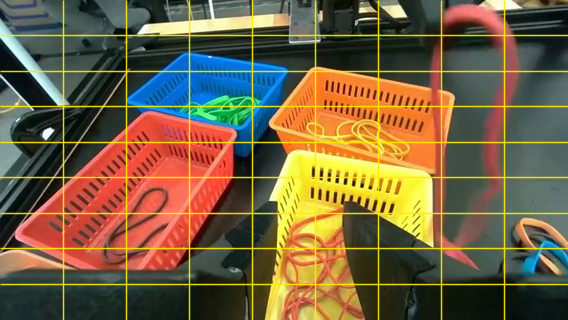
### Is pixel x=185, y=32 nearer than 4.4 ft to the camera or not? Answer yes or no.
yes

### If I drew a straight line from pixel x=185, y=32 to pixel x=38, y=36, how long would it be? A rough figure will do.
about 10 ft

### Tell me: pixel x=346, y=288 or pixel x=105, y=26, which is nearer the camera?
pixel x=346, y=288

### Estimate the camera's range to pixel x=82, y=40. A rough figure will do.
about 8 ft

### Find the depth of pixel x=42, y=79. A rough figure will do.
about 5 ft

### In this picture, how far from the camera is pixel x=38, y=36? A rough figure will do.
about 9 ft

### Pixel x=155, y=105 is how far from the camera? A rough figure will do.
about 1 ft

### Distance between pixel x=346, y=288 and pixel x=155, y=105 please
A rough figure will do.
about 1 ft

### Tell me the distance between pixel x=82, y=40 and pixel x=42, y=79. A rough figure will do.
about 4 ft

